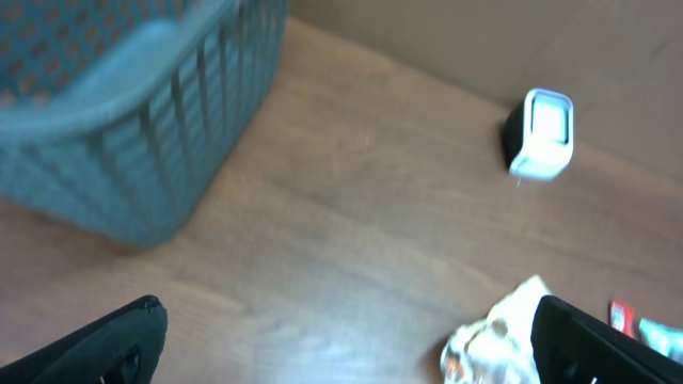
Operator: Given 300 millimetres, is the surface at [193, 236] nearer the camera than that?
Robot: No.
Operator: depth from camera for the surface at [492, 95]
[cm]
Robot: 68.9 centimetres.
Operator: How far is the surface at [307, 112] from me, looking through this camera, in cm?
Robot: 56.6 centimetres.
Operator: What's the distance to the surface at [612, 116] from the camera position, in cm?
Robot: 63.4 centimetres.
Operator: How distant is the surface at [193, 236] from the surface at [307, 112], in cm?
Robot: 26.5 centimetres.
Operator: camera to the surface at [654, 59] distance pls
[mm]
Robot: 539 millimetres.
